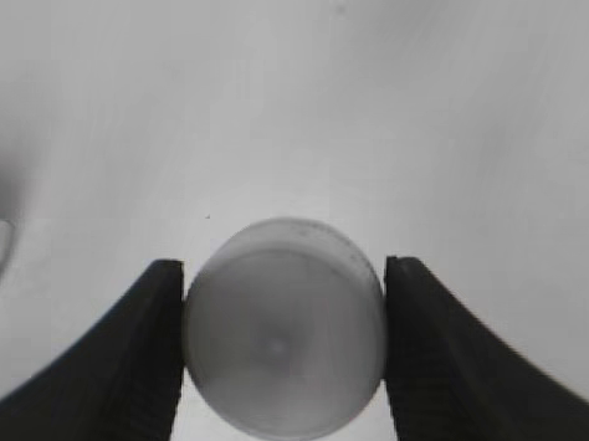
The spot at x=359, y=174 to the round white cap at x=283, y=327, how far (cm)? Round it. Roughly 23 centimetres.
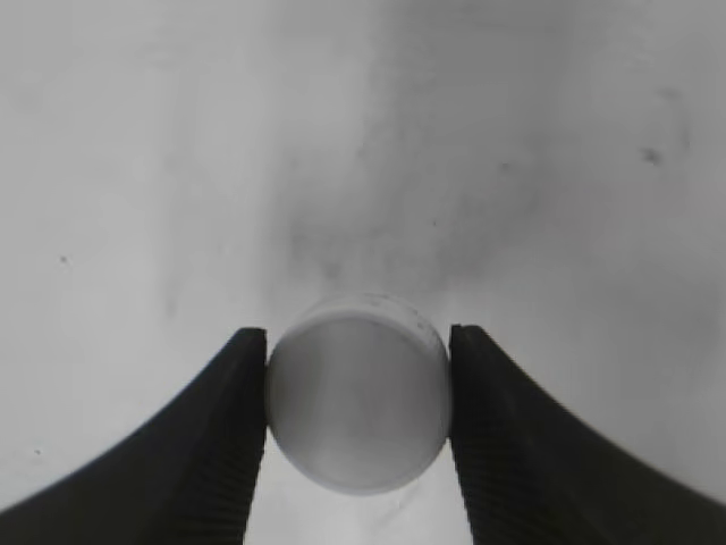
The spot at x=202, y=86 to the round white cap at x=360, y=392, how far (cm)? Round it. Roughly 9 centimetres.
